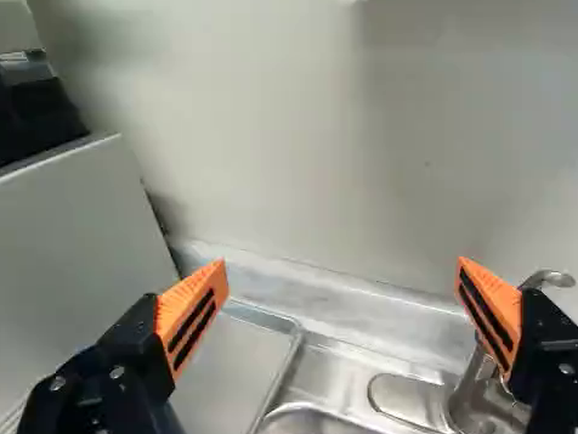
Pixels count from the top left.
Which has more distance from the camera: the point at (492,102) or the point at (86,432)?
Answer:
The more distant is the point at (492,102).
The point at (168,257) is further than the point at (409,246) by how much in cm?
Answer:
by 13.1cm
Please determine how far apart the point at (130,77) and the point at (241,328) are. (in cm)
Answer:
Around 42.1cm.
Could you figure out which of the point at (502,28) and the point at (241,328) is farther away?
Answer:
Looks like the point at (241,328).
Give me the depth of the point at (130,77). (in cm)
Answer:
That's 44.3cm.
